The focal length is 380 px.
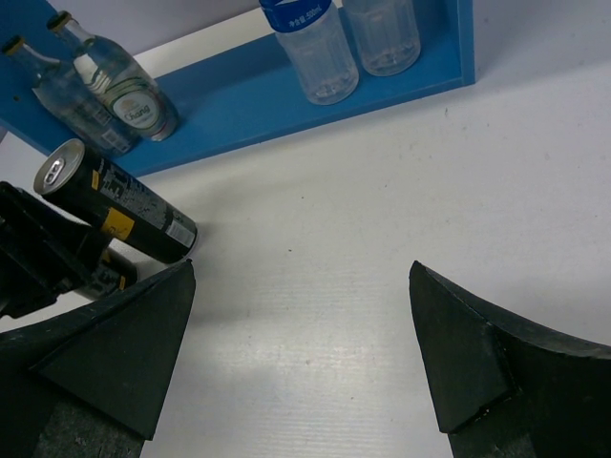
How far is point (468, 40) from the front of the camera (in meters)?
0.33

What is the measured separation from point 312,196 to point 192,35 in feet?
1.51

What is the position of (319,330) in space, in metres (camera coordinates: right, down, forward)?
(0.005, 0.085, 0.309)

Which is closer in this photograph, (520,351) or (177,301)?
(520,351)

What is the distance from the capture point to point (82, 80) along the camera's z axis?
43.7 cm

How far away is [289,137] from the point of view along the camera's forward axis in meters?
0.43

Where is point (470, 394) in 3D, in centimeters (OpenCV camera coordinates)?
(3.8, 4.0, 8.9)

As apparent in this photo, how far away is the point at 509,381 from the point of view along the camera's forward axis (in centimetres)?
7.1

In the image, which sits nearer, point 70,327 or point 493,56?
point 70,327

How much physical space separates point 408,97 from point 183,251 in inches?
11.18

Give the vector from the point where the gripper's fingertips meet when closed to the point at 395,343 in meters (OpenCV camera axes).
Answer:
(0.067, 0.070, 0.133)

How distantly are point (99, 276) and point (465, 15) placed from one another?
414 mm

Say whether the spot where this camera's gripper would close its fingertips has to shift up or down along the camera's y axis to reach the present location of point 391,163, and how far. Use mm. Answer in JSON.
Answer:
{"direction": "up", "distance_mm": 80}

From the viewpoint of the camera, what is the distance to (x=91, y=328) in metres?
0.08

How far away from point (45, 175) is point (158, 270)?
0.15 meters

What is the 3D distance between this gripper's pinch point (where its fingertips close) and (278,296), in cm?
19.6

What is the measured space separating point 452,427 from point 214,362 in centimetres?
27.0

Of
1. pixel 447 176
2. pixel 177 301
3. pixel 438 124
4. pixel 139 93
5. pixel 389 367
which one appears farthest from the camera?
pixel 139 93

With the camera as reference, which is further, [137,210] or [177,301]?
[137,210]

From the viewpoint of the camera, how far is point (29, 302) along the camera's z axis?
0.31 m

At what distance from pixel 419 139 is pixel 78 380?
1.130 feet

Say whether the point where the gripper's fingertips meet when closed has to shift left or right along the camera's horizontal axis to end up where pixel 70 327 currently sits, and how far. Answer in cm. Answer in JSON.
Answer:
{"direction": "left", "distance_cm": 4.8}

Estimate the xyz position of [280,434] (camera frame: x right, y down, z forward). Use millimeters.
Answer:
(-25, 157, 281)

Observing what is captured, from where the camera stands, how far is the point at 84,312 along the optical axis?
0.09m

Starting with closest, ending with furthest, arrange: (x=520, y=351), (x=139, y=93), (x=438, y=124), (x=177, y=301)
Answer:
(x=520, y=351)
(x=177, y=301)
(x=438, y=124)
(x=139, y=93)

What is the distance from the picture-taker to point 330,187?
1.237 feet

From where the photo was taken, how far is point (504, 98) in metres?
0.35
